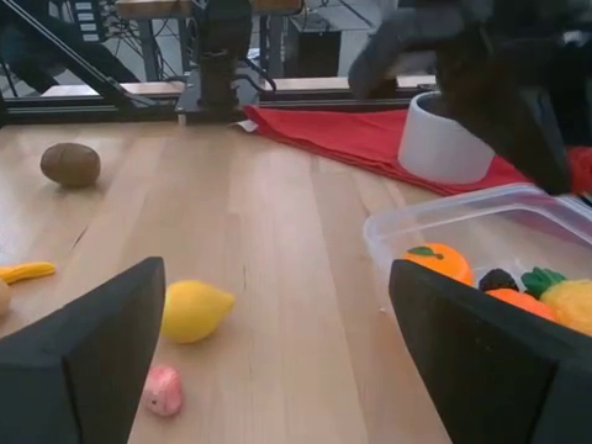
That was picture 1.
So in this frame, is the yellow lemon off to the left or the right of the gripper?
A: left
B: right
A
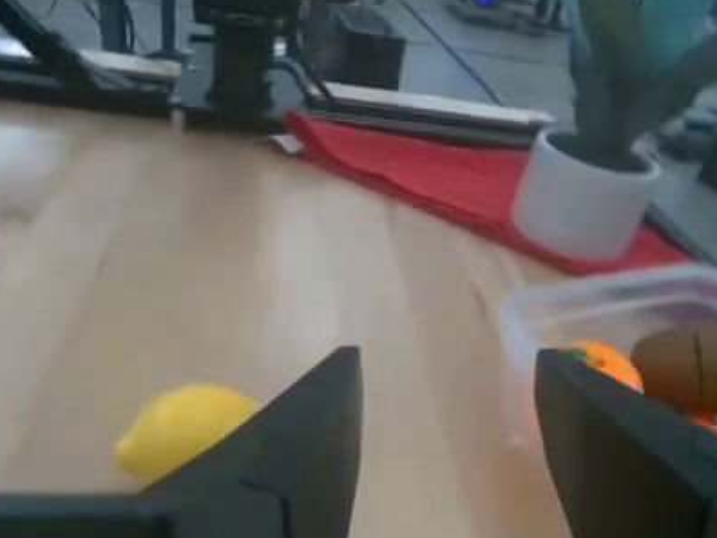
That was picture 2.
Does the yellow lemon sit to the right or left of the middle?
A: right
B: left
B
